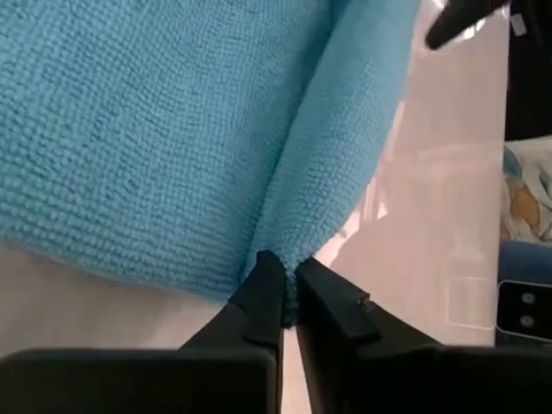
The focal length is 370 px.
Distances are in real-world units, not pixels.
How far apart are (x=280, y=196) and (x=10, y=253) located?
0.072m

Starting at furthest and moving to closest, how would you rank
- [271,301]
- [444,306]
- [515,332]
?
[515,332], [444,306], [271,301]

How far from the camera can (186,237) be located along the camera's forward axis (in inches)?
4.07

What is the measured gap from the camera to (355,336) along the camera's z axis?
61mm

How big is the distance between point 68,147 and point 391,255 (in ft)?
0.516

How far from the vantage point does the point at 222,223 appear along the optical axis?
11.2cm

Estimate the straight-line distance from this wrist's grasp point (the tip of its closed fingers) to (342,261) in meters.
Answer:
0.056

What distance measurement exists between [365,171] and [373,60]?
4.2 centimetres

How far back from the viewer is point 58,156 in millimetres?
81

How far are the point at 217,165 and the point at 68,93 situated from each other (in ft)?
0.147

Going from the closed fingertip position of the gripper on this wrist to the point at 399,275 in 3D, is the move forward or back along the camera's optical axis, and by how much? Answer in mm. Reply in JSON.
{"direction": "forward", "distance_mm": 89}

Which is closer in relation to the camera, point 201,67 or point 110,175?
point 110,175

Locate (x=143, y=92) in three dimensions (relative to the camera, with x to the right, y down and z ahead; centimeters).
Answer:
(-3.6, -3.1, 9.7)

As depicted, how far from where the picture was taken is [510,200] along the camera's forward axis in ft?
5.491

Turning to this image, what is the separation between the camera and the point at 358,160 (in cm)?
12.0

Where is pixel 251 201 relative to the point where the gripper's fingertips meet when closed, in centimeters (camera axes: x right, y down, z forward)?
(-1.0, -2.2, 1.0)

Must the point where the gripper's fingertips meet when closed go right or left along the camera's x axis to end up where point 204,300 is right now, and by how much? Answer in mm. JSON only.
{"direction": "left", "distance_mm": 24}

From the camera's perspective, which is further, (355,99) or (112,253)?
(355,99)

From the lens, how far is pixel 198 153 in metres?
0.109

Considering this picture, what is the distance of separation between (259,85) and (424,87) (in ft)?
0.459

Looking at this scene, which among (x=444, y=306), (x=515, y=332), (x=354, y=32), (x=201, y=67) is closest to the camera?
(x=201, y=67)

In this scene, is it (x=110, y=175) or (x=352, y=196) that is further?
(x=352, y=196)

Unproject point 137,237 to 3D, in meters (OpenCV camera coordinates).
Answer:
(-0.036, 0.008, 0.093)

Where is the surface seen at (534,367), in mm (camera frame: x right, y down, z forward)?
(24, 15, 36)

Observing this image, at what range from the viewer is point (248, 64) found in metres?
0.124

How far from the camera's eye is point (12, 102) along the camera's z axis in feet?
0.245

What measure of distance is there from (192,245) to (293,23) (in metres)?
0.090
